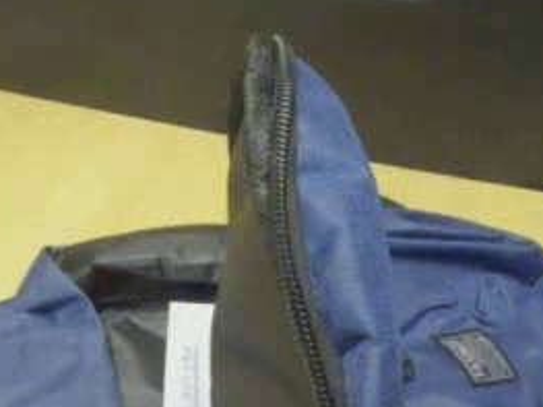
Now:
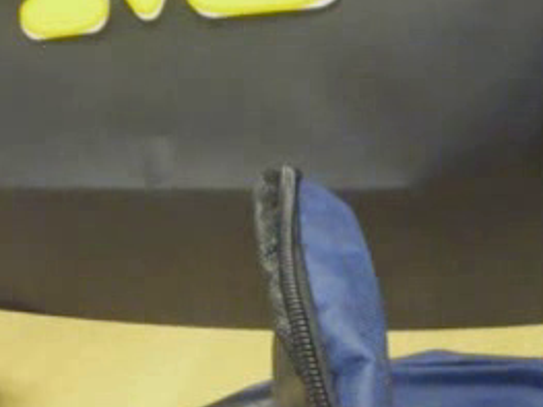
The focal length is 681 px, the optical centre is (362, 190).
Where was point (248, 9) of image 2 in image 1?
out of view
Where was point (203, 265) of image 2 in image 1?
[171, 41]
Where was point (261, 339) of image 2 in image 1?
[219, 154]
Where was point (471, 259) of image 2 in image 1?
[451, 97]
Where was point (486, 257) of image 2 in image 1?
[466, 98]
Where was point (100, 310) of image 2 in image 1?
[44, 92]
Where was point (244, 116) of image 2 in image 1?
out of view
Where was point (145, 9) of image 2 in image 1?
out of view
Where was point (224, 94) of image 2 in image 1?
out of view
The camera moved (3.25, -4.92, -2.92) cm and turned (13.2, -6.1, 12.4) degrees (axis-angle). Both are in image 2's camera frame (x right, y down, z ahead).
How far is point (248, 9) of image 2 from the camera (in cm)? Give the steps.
Match in image 1: out of view, so can't triangulate
Estimated depth ~ 57.7 cm
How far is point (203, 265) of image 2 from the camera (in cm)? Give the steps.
Match in image 1: (171, 41)
Lens distortion: too large to triangulate
Estimated depth ~ 66.0 cm
